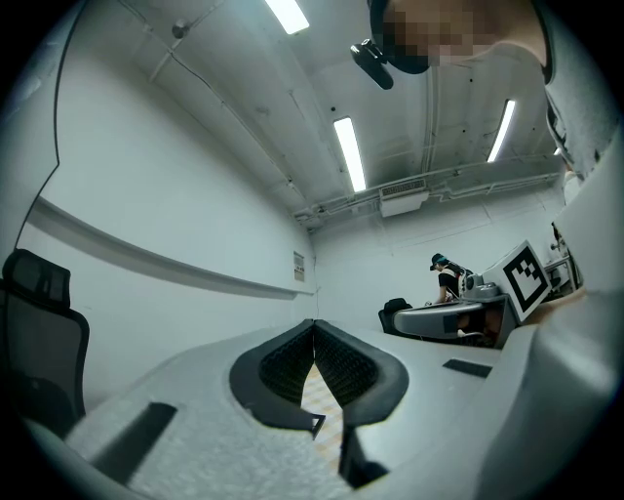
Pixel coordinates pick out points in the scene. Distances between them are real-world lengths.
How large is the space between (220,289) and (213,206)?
872 mm

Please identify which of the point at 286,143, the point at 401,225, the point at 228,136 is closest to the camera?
the point at 228,136

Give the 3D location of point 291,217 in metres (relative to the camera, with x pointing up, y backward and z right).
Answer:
(0.620, -2.937, -0.425)

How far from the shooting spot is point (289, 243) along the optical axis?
2.645 metres

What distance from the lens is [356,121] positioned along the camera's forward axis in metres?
1.653

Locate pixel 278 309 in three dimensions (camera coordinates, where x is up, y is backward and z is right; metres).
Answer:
(-0.942, -2.126, -0.514)

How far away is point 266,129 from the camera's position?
162.9 cm

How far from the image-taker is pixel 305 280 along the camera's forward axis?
2.856 metres

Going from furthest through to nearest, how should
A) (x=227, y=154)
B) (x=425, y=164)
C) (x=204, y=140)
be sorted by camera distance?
(x=425, y=164) → (x=227, y=154) → (x=204, y=140)

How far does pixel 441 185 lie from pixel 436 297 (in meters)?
2.215

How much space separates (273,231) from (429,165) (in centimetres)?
321.6

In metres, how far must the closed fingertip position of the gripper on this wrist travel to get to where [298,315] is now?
2.721

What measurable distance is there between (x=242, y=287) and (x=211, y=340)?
684 millimetres

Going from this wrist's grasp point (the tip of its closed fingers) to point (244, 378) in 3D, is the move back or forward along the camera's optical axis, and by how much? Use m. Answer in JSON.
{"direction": "back", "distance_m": 0.059}

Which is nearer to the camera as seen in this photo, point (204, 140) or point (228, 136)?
point (204, 140)

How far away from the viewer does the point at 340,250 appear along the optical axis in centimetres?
326.4

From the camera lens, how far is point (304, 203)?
8.856 feet

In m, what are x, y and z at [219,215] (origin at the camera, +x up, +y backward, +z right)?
(0.346, -1.403, -0.983)

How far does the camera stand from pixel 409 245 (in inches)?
106.43

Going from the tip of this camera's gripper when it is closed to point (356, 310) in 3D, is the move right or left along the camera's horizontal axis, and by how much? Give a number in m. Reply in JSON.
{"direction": "right", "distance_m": 0.878}

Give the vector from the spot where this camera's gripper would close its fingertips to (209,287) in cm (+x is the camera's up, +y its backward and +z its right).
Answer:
(-34.0, -114.0, -101.9)

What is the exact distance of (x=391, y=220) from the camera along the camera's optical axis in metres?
2.988

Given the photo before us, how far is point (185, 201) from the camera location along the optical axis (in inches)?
41.62

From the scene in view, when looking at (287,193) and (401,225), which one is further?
(401,225)

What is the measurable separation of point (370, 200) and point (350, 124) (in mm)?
1748

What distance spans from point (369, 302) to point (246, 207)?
2.709 meters

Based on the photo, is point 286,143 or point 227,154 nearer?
point 227,154
